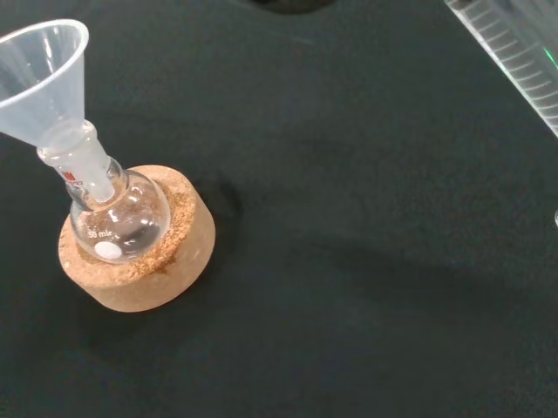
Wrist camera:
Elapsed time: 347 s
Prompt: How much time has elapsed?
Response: 347 seconds

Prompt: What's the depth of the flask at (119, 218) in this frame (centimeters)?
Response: About 26.8 centimeters.

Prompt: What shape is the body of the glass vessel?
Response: Round, like a bulb

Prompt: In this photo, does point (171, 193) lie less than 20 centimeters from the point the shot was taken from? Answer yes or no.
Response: No

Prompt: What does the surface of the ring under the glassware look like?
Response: It is tan with a speckled, grainy texture like cork.

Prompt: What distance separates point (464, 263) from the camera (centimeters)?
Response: Depth: 25.5 centimeters.

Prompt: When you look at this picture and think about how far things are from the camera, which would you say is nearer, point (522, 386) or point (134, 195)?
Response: The closer one is point (522, 386).

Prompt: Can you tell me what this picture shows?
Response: A small round-bottom glass flask with a translucent funnel in its neck sits on a cork ring on a dark surface, with part of a clear ridged object in the top right corner.

